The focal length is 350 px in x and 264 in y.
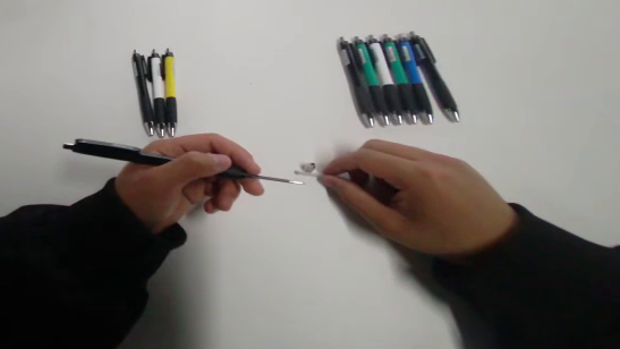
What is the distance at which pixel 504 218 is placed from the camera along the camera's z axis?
29.3cm

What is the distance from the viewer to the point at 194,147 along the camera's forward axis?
249 mm

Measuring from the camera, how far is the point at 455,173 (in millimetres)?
284

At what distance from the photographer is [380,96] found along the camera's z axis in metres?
0.373

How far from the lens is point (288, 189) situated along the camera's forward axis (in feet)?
1.090

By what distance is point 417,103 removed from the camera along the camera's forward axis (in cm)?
37.7

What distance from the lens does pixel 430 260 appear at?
32.3 cm

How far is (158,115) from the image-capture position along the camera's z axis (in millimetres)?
316

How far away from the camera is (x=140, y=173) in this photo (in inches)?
8.75
